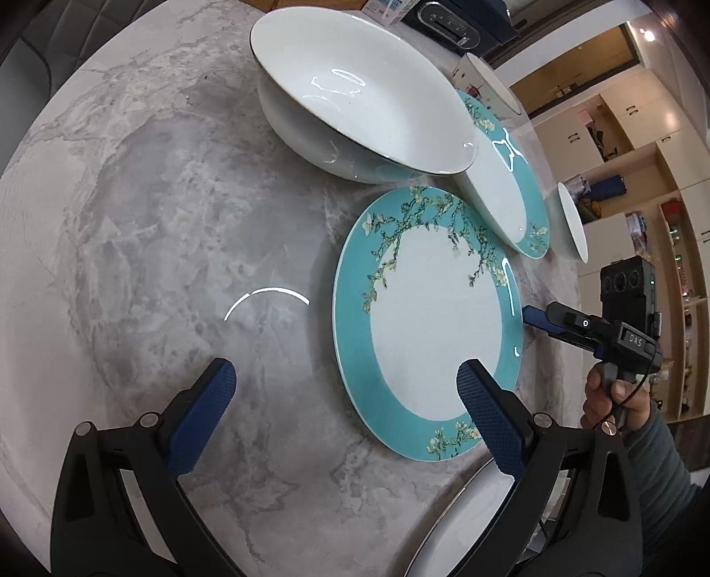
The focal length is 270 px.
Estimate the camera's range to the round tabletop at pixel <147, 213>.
10.7 cm.
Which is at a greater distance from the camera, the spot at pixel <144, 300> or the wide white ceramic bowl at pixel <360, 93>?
The wide white ceramic bowl at pixel <360, 93>.
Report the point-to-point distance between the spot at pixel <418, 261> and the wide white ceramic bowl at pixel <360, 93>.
14.6 cm.
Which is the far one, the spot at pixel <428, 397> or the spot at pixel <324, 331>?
The spot at pixel <428, 397>.
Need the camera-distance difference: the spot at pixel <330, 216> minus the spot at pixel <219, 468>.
5.6 cm.
